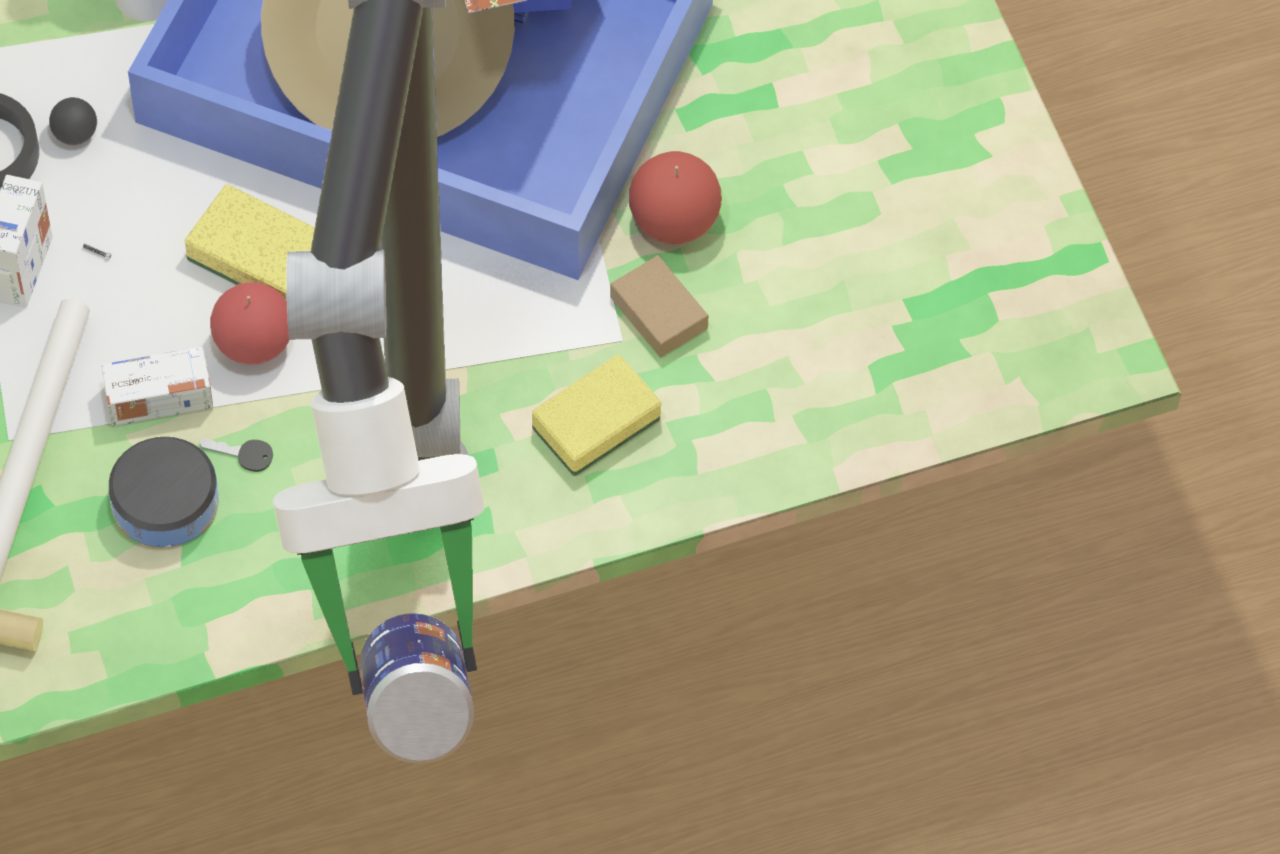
Depth of the can @ (x=163, y=491) from the viewer in m? -> 3.27
How far into the scene is the sponge @ (x=596, y=415), counting from the camera in m? -> 3.32
The sponge @ (x=596, y=415) is how far from the box @ (x=157, y=386) in m? -> 0.35
The box @ (x=157, y=386) — depth in m? -> 3.32
The spot at pixel (x=140, y=661) — depth in m? -> 3.24
which of the spot at pixel (x=155, y=49) and the spot at pixel (x=428, y=159) does the camera see from farther away -> spot at pixel (x=155, y=49)
From the camera, how far is the spot at pixel (x=578, y=239) in m? -> 3.36
If I'm looking through this camera, how far away is the spot at pixel (x=561, y=64) in m? -> 3.52
